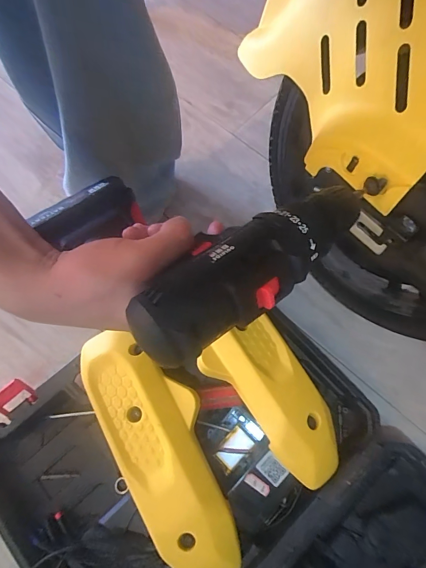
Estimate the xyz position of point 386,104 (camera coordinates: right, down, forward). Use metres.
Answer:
(0.137, -0.142, 0.271)

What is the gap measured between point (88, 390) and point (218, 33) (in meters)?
0.760

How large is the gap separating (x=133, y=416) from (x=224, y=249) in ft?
0.880

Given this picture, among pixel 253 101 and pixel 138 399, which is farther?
pixel 253 101

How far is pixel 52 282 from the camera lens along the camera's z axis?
20.1 cm

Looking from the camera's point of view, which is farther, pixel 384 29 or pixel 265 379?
pixel 265 379

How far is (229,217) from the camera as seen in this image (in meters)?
0.597

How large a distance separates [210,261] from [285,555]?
1.206 feet

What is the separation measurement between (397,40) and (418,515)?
0.502m

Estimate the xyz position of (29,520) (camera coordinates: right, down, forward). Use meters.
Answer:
(-0.224, 0.289, 0.419)

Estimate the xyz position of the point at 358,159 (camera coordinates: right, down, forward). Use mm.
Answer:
(120, -103, 284)

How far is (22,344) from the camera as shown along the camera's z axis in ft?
1.665

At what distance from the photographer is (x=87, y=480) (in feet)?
1.418

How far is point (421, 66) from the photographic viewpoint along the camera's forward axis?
0.245m

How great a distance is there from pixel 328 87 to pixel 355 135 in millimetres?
59

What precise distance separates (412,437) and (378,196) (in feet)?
1.140

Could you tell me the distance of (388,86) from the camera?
0.874 ft

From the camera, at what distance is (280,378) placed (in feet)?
1.326

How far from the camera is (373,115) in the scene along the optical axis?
0.278 m

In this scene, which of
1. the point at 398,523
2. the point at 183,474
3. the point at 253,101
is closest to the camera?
the point at 183,474

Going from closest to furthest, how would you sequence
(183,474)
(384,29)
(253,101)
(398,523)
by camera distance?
(384,29), (183,474), (398,523), (253,101)

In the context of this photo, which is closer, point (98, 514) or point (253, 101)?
point (98, 514)

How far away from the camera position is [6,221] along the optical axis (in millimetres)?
219
